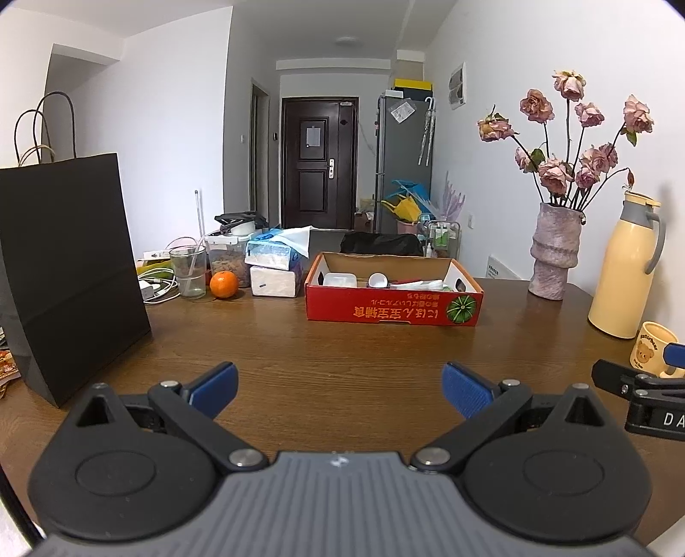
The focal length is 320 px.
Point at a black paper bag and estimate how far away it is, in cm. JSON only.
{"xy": [72, 310], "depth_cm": 33.1}
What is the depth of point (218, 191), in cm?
272.1
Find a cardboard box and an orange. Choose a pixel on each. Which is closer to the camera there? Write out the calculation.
Cardboard box: at (362, 304), depth: about 57.0 cm
Orange: at (224, 283), depth: about 65.3 cm
Compare the depths: 57.0 < 65.3
Answer: cardboard box
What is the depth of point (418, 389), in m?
0.41
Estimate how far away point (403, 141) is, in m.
2.96
